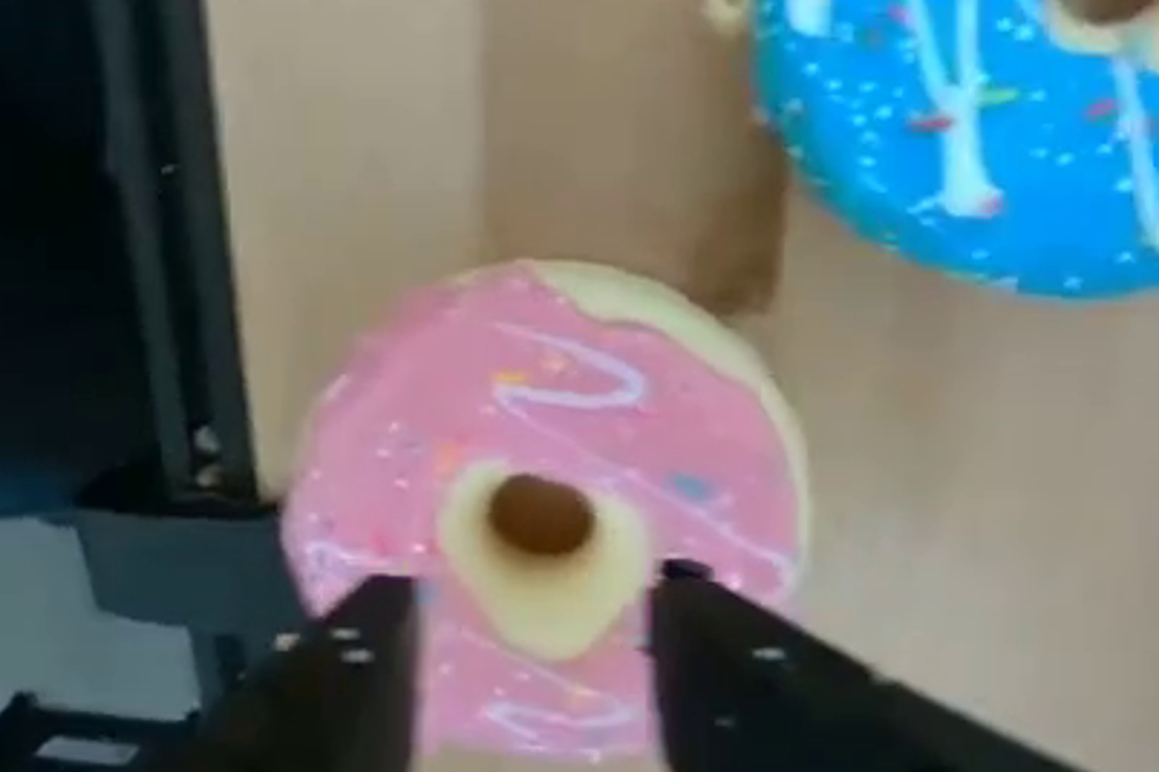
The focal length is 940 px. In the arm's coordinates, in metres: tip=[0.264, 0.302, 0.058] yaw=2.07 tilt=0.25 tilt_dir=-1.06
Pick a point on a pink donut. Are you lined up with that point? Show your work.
Pink donut: at (546, 502)
Spot straight below the gripper: (567, 484)
Gap right in the picture ≈ -0.005 m
Gap up in the picture ≈ -0.009 m
Picture right, in the arm's axes = (cos(yaw), sin(yaw)) = (cos(2.07), sin(2.07)) = (-0.479, 0.878)
Picture up, in the arm's axes = (-sin(yaw), cos(yaw)) = (-0.878, -0.479)
Move = gap right * picture right + gap up * picture up = -0.005 * (-0.479, 0.878) + (-0.009) * (-0.878, -0.479) = (0.010, 0.000) m
Target = tip + move = (0.264, 0.302) + (0.010, 0.000) = (0.274, 0.302) m
Distance to move = sqrt(0.010^2 + 0.000^2) = 0.010 m
Lined up (within 0.02 m)? 0.010 < 0.02, so yes
